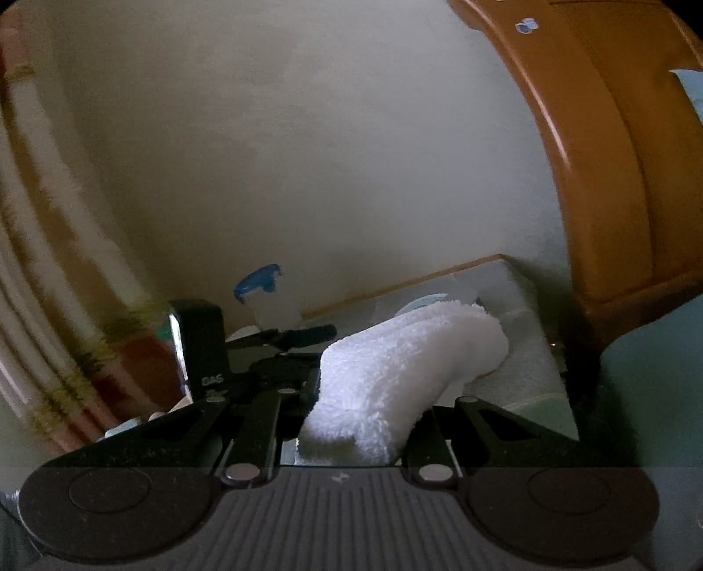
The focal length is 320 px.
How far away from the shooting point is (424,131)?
1.545 feet

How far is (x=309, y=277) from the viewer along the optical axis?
66.2cm

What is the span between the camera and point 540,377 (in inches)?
11.29

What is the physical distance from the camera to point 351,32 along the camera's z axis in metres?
0.403

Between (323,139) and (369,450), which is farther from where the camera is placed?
(323,139)

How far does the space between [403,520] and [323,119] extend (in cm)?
58.1

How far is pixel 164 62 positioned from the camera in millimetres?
479

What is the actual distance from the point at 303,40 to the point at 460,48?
0.865ft

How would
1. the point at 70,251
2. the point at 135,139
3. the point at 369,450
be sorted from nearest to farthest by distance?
the point at 369,450
the point at 70,251
the point at 135,139

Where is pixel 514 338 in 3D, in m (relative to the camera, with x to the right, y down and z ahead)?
(0.203, 0.037, 0.355)

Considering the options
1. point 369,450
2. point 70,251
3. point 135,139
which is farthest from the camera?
point 135,139

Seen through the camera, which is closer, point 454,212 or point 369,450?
point 369,450

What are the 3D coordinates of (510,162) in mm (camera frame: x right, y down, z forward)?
(275, -241, 455)

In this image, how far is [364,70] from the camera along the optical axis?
1.439ft

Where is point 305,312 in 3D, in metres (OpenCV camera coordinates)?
(-0.082, 0.010, 0.704)

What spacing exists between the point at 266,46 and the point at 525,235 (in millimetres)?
576

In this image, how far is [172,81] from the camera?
1.642ft

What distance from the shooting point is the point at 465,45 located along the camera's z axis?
1.219 feet

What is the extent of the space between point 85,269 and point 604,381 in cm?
89.2

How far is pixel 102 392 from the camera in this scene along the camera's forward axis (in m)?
0.488

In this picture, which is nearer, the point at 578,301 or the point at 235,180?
the point at 578,301

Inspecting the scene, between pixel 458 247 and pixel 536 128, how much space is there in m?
0.260

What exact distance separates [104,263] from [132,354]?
19.0 centimetres
